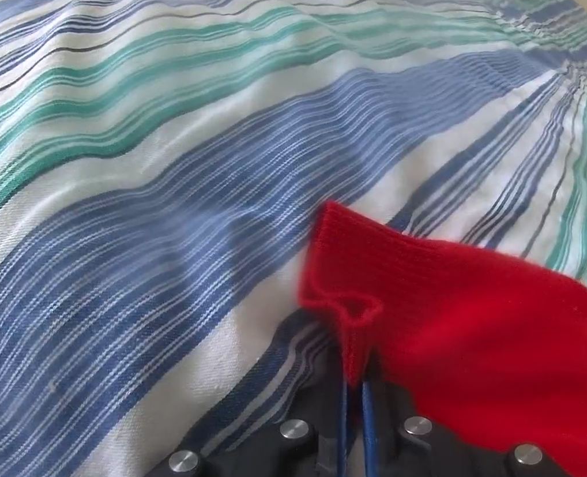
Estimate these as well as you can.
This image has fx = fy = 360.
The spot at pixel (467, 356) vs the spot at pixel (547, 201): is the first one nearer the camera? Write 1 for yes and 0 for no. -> 1
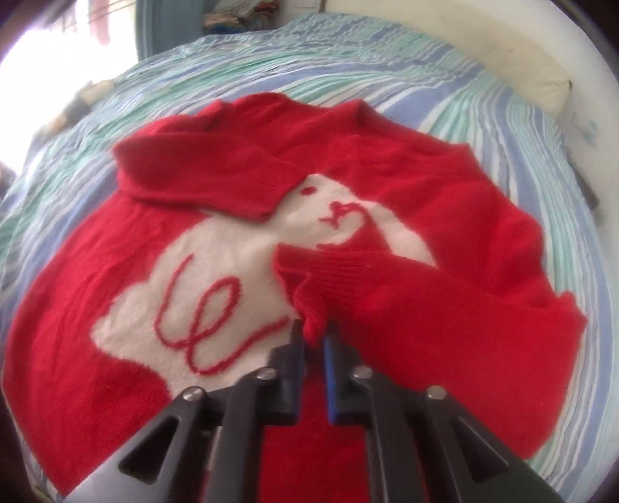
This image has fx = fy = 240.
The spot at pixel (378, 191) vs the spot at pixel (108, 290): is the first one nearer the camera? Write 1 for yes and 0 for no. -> 0
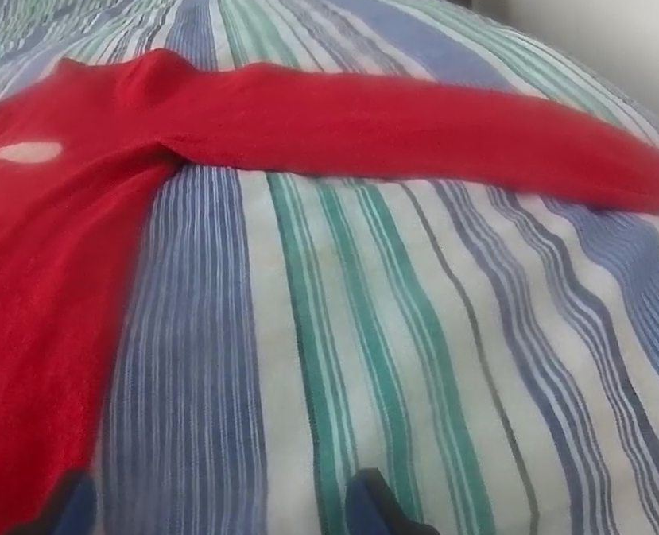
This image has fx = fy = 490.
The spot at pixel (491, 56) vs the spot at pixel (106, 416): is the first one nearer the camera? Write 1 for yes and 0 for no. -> 0
